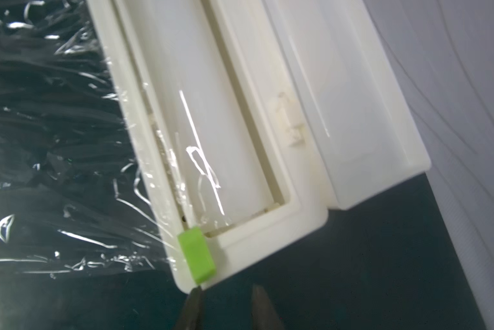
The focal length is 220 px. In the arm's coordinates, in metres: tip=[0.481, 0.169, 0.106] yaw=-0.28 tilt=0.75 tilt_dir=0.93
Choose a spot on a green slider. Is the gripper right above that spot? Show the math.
Green slider: pixel (192, 241)
Where the gripper would land: (188, 272)
Gap right in the image ≈ -0.016 m
Gap up in the image ≈ 0.026 m
Image right, in the arm's axes = (cos(yaw), sin(yaw)) = (cos(-0.28), sin(-0.28)) = (0.961, -0.276)
Image up, in the arm's axes = (-sin(yaw), cos(yaw)) = (0.276, 0.961)
Move = gap right * image right + gap up * image up = -0.016 * (0.961, -0.276) + 0.026 * (0.276, 0.961) = (-0.008, 0.029) m
New position = tip + move = (0.481, 0.169) + (-0.008, 0.029) = (0.473, 0.198) m
Distance to move = sqrt((-0.008)^2 + 0.029^2) = 0.030 m
Lined up (within 0.02 m)? 0.030 >= 0.02, so no
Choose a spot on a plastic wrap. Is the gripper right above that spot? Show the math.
Plastic wrap: pixel (28, 199)
Where the gripper would land: (188, 272)
Gap right in the image ≈ -0.119 m
Gap up in the image ≈ 0.050 m
Image right, in the arm's axes = (cos(yaw), sin(yaw)) = (cos(-0.28), sin(-0.28)) = (0.961, -0.276)
Image up, in the arm's axes = (-sin(yaw), cos(yaw)) = (0.276, 0.961)
Move = gap right * image right + gap up * image up = -0.119 * (0.961, -0.276) + 0.050 * (0.276, 0.961) = (-0.101, 0.081) m
New position = tip + move = (0.481, 0.169) + (-0.101, 0.081) = (0.380, 0.250) m
Distance to move = sqrt((-0.101)^2 + 0.081^2) = 0.129 m
Lined up (within 0.02 m)? 0.129 >= 0.02, so no
